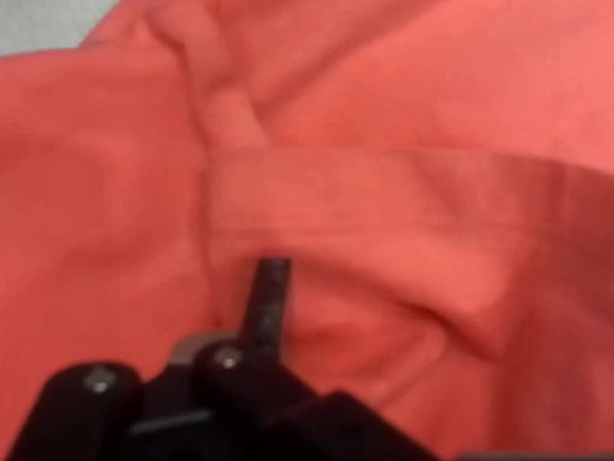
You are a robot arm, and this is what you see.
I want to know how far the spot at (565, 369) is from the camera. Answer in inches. About 6.0 in.
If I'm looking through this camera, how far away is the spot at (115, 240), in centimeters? About 17.9 cm.
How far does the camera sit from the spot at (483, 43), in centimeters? About 18.9 cm.
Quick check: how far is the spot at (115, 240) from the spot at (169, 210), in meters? About 0.014 m.
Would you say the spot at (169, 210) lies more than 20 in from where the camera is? Nope.
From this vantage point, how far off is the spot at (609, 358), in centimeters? About 14.8 cm.
